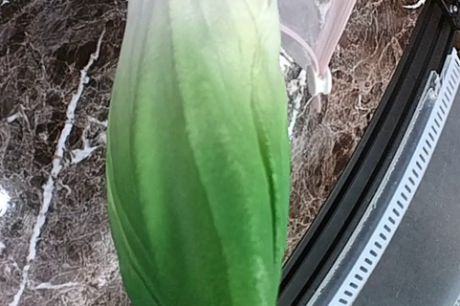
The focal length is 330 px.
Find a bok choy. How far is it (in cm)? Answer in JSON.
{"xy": [204, 137], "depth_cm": 6.1}
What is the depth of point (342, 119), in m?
0.301
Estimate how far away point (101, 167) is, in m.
0.216
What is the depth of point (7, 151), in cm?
18.7
